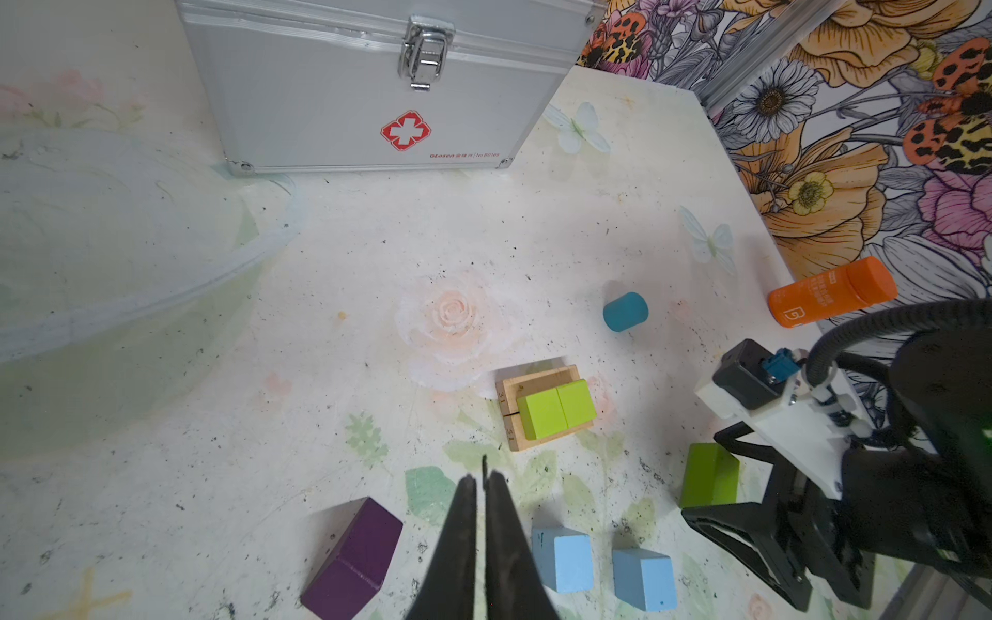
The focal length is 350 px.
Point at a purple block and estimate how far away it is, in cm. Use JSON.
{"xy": [346, 584], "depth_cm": 18.8}
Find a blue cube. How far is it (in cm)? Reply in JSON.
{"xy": [642, 569], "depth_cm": 25.0}
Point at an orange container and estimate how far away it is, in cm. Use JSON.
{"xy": [852, 287], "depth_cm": 40.7}
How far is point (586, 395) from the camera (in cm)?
28.1
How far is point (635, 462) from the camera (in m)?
0.314
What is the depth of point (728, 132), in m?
0.678
